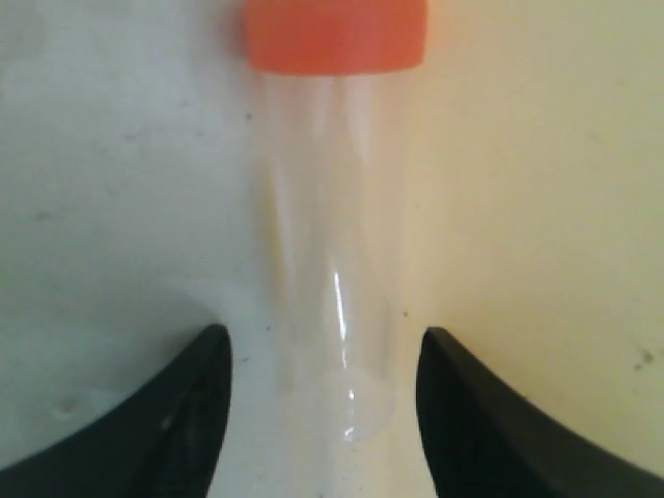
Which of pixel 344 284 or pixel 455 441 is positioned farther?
pixel 344 284

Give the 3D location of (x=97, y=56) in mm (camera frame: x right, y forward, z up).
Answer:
(-39, 86, 28)

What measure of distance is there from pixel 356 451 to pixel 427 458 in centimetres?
4.7

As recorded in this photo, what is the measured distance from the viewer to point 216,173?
0.340 feet

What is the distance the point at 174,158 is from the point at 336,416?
0.085 metres

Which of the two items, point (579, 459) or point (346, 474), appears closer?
point (579, 459)

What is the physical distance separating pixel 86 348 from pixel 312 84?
0.069m

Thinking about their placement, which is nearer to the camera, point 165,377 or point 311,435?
point 165,377

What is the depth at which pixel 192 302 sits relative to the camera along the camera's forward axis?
110mm

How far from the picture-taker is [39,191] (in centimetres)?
8.8

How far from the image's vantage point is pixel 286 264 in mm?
120

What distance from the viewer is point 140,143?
94 millimetres

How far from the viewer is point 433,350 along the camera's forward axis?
10.9 centimetres

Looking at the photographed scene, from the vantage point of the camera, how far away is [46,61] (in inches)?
3.24

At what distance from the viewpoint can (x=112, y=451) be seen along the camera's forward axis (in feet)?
0.221

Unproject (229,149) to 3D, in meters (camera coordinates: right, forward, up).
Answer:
(-0.020, 0.104, 0.016)

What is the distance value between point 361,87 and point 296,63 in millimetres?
23

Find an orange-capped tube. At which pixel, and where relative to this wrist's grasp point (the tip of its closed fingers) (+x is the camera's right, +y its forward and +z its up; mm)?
(333, 259), offset (1, 2, 24)
